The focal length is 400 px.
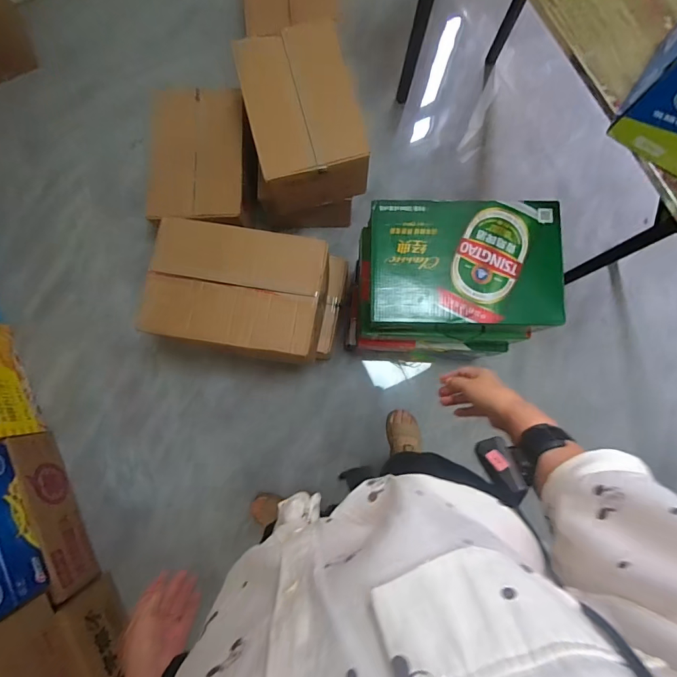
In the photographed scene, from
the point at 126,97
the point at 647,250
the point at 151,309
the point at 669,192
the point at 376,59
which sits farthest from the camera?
the point at 376,59

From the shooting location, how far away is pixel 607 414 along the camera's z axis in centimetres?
131.5

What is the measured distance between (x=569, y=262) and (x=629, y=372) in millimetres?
422

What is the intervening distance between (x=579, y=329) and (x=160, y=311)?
4.365 feet

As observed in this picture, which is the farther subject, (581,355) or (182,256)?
(581,355)

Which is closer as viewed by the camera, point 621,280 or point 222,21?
point 621,280

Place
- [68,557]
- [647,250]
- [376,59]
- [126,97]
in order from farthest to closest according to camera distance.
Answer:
[376,59] > [126,97] > [647,250] > [68,557]

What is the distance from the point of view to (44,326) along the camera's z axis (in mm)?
1301

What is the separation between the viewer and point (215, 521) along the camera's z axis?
1.244m

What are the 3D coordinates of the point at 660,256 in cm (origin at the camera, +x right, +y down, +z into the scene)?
(105.6, -27.0, 130.1)

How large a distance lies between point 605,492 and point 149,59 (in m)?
1.935

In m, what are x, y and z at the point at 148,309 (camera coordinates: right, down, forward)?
(-0.448, -0.069, 0.934)

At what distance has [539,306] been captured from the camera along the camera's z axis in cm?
83.3

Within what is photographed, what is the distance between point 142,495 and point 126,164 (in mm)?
1151

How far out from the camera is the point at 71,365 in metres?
1.293

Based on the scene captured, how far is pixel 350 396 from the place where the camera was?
4.352ft

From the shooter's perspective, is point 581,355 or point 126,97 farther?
point 126,97

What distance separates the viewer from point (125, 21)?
58.41 inches

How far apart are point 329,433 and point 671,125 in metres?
1.093

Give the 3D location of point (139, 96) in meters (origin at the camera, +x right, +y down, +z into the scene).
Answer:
(-0.753, -0.913, 1.496)

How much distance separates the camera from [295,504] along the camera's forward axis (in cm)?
44.7

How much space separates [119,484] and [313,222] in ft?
3.416

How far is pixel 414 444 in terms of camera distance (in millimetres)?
1234
